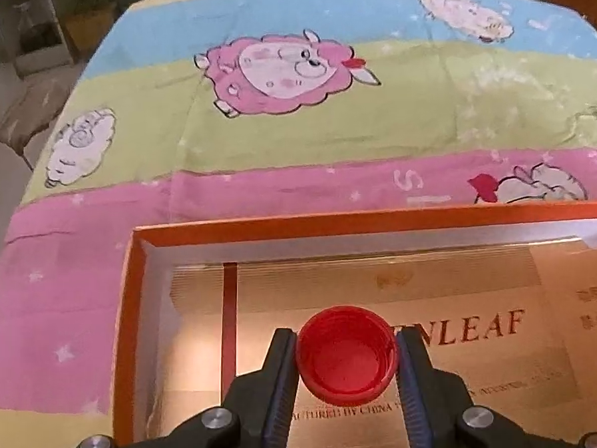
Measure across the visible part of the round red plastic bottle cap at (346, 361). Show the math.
True size ≈ 3.0 cm
Endpoints: (346, 306), (346, 405)
Size in pixels = 405 - 306 = 99 px
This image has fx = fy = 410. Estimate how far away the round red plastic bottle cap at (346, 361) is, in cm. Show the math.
Depth = focal length · true size / size in pixels = 410 · 3.0 / 99 = 12.4 cm
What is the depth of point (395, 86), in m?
0.27
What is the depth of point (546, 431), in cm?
14.7
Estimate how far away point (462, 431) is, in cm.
7.6
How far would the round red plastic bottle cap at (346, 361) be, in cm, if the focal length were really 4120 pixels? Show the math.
Depth = focal length · true size / size in pixels = 4120 · 3.0 / 99 = 124.8 cm
